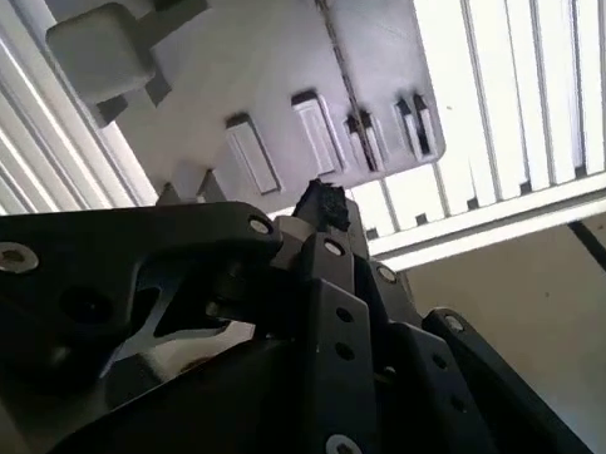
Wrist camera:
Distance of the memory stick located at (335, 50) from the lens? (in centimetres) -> 30.8 cm
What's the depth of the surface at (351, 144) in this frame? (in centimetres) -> 33.6 cm
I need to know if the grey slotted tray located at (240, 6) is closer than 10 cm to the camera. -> no
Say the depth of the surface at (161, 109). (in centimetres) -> 33.1 cm
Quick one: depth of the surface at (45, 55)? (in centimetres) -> 32.2 cm
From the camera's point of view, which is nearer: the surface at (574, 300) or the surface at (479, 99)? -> the surface at (479, 99)
